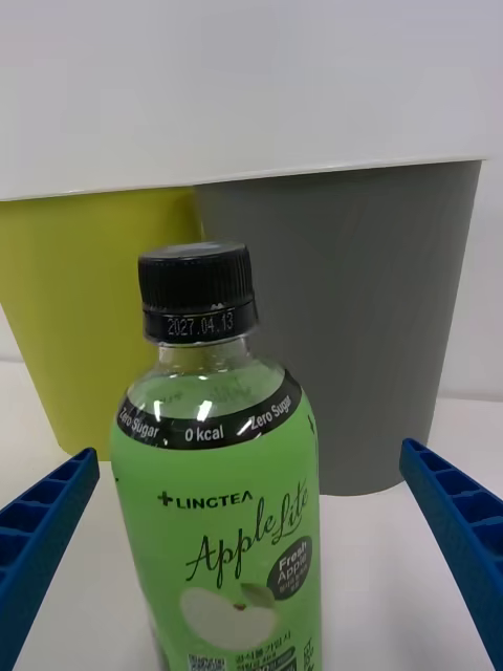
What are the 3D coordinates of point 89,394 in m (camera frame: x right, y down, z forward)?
(-0.132, 0.047, 0.344)

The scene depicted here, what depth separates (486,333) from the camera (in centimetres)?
39.7

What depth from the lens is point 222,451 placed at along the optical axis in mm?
99

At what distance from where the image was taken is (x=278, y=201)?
22.2 centimetres

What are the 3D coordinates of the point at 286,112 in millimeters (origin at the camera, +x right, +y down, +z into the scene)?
(36, -208, 377)

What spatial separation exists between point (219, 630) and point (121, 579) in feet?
0.555

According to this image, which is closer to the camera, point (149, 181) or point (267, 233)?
point (267, 233)

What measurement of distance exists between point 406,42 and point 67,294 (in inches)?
13.20

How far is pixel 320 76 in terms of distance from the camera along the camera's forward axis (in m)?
0.358

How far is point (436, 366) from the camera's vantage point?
29.3cm

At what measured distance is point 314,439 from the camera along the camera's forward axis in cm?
11.9

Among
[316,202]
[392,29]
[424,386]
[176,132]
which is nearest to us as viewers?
[316,202]

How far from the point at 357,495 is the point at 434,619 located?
0.098 meters

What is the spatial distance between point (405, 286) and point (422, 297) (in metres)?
0.017

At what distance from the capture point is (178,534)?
0.338ft

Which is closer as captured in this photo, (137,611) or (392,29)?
(137,611)

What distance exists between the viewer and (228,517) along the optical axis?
101 millimetres

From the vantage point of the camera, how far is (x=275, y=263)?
24.2 centimetres

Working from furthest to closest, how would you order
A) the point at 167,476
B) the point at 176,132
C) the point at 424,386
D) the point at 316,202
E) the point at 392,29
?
the point at 176,132 → the point at 392,29 → the point at 424,386 → the point at 316,202 → the point at 167,476

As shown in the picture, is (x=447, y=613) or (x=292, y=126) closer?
(x=447, y=613)

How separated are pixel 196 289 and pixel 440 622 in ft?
0.749

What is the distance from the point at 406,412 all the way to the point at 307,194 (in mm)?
168

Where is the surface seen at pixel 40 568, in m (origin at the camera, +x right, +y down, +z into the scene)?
(-0.050, 0.055, 0.098)
